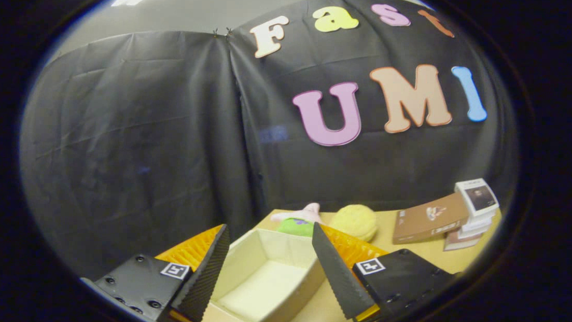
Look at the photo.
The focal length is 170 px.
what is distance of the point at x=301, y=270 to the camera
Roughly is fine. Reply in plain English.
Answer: The point at x=301, y=270 sits 0.35 m from the camera.
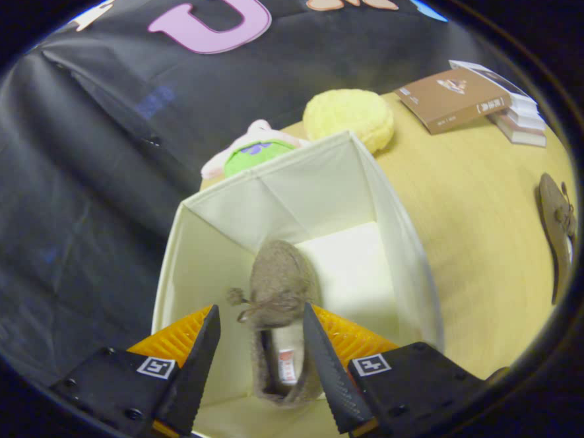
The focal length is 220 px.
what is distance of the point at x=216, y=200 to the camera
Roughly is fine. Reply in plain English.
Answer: The point at x=216, y=200 sits 0.22 m from the camera.
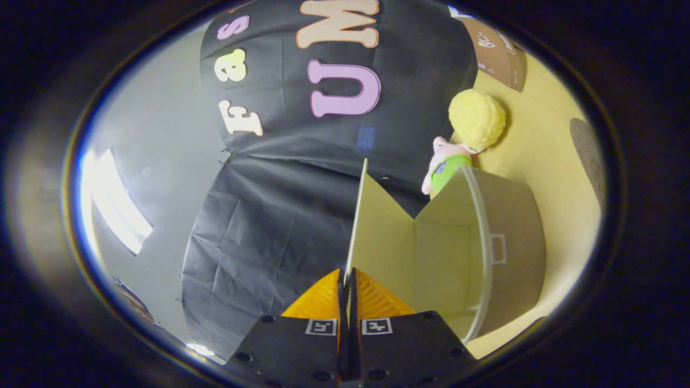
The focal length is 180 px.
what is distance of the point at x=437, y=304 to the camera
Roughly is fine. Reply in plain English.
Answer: The point at x=437, y=304 sits 0.23 m from the camera.
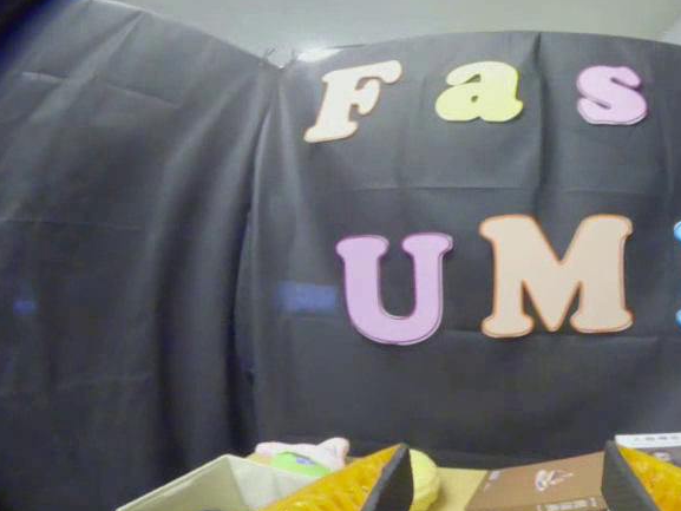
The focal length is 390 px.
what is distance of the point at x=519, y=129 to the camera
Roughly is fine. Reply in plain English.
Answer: The point at x=519, y=129 sits 0.87 m from the camera.
